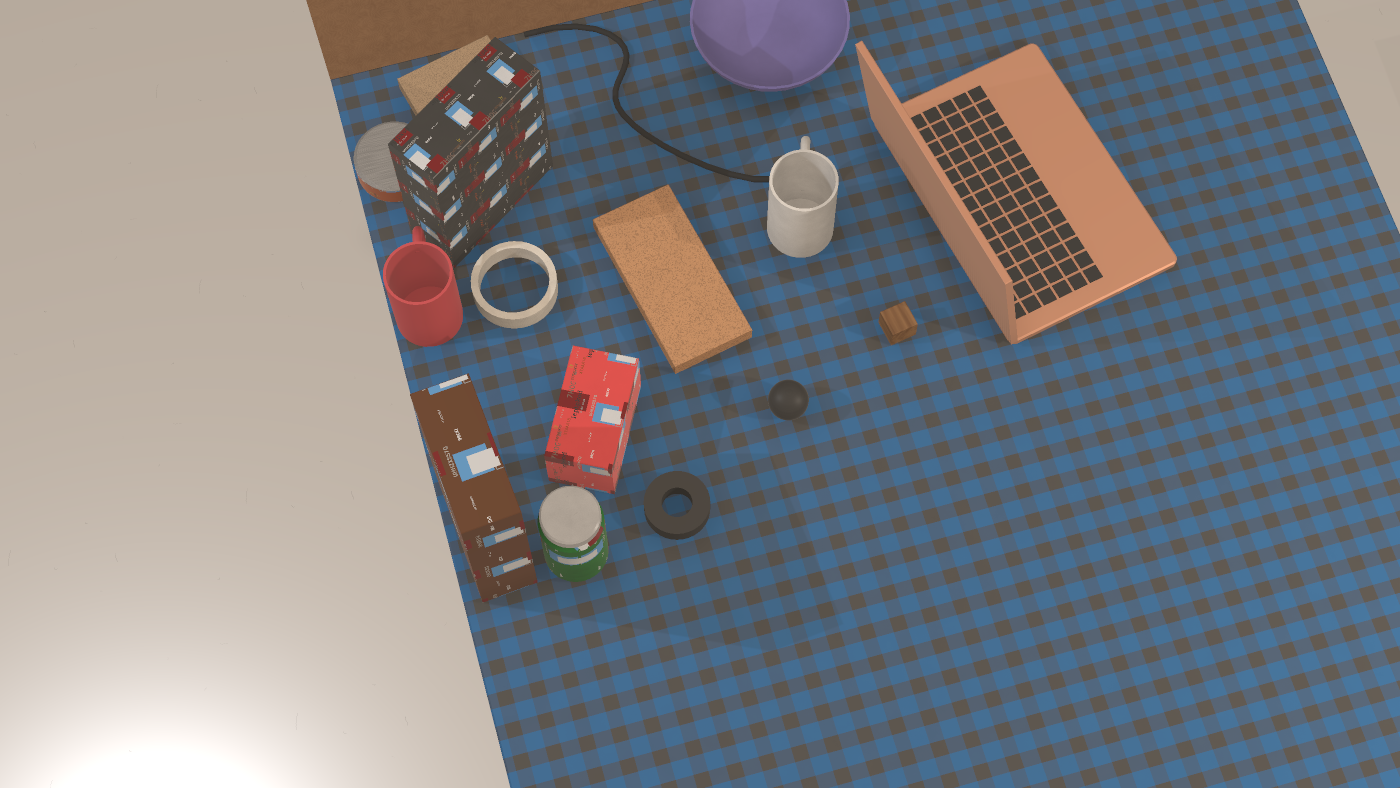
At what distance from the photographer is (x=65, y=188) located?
11.686ft

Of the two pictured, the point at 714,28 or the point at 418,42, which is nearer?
the point at 714,28

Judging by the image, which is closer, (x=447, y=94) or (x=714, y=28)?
(x=447, y=94)

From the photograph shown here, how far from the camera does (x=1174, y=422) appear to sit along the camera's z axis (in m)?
2.443

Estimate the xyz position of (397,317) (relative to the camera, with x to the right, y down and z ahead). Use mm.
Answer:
(-317, -80, 2440)

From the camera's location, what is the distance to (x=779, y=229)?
2.474 meters

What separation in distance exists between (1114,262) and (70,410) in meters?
1.662

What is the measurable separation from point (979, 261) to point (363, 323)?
1356mm

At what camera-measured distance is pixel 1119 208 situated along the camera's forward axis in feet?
8.280

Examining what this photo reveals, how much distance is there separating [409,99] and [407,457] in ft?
3.068

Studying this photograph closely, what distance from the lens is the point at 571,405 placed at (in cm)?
237.1

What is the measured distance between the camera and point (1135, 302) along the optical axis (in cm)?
249.5

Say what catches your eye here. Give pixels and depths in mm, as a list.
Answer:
- laptop (1020,189): 2533 mm
- box (593,419): 2366 mm

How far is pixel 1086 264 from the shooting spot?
249.8cm

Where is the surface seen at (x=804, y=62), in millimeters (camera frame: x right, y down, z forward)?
(117, -370, 2600)

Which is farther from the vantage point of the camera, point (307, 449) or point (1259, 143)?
point (307, 449)

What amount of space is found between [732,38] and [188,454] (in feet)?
3.974

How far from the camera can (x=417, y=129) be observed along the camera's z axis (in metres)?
2.339
